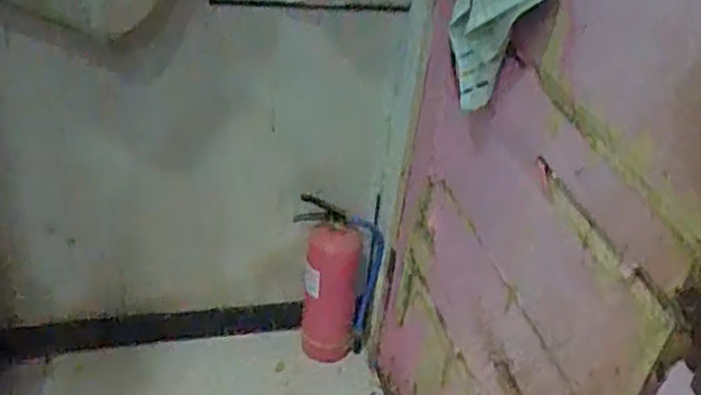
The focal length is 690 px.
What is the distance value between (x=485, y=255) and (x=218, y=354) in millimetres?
770

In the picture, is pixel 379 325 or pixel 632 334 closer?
pixel 632 334

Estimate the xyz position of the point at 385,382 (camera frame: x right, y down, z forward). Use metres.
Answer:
(0.080, 0.422, 1.579)

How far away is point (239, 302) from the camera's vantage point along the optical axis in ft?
5.30

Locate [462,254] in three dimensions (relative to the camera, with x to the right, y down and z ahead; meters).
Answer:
(0.198, 0.100, 1.222)

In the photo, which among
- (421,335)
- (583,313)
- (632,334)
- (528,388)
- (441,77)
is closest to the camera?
(632,334)

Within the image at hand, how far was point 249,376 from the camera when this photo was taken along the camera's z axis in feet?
5.27

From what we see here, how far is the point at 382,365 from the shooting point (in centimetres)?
157.8

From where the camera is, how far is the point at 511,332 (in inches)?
42.16

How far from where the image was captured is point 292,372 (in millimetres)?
1613

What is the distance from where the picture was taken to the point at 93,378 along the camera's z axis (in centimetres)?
156.7

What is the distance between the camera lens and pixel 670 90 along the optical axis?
727 millimetres

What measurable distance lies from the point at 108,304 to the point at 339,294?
53.0cm

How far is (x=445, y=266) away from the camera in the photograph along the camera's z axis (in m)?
1.28

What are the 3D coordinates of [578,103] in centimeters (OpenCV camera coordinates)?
(28.0, -11.5, 85.0)

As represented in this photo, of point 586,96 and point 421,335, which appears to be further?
point 421,335

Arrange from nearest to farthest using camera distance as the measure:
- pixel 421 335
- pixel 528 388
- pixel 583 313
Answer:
pixel 583 313, pixel 528 388, pixel 421 335

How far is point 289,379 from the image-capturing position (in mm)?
1605

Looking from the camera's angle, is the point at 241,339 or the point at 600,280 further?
the point at 241,339

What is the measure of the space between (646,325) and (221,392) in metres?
1.08

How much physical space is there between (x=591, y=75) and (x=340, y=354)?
1.00 metres

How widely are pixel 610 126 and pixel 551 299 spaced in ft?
0.90

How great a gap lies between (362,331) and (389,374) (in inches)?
4.55
